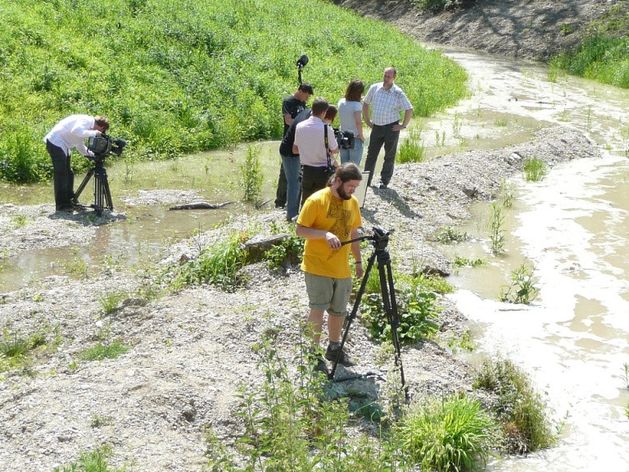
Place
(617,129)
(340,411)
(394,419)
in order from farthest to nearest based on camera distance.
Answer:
(617,129), (394,419), (340,411)

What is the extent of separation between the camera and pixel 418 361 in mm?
7047

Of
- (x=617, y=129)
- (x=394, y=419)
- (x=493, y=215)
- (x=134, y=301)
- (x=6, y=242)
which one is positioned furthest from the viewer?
(x=617, y=129)

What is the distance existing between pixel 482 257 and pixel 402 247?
129 cm

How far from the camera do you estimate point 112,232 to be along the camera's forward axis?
36.1ft

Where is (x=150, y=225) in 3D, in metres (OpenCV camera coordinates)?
(-2.47, -0.15, 11.44)

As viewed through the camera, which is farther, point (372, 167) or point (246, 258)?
point (372, 167)

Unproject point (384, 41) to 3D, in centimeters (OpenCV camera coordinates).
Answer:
(283, -786, 3021)

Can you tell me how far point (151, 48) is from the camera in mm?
19916

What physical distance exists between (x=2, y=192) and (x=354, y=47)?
1735 cm

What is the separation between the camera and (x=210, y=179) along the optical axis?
46.5ft

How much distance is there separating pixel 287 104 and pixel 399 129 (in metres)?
2.20

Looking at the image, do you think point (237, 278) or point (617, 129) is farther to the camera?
point (617, 129)

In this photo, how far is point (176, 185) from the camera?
13.7 m

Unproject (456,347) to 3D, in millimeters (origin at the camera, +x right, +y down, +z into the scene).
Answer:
(1487, 1162, 7785)

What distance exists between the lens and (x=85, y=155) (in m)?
11.2

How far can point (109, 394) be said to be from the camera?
5963 millimetres

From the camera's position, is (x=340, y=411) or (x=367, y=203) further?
(x=367, y=203)

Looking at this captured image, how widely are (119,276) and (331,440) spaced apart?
16.4 feet

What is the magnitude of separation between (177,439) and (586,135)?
16.3 m

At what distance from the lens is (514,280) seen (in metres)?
9.54

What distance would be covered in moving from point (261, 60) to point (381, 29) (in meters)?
13.3

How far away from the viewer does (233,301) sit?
26.3 feet
